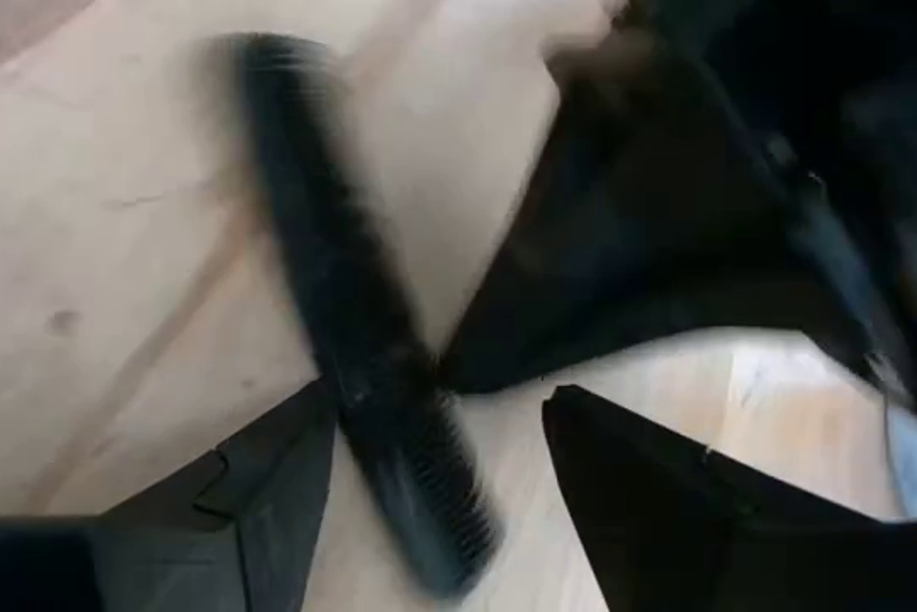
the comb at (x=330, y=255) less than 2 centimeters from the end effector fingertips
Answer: no
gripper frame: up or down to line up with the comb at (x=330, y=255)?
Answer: up
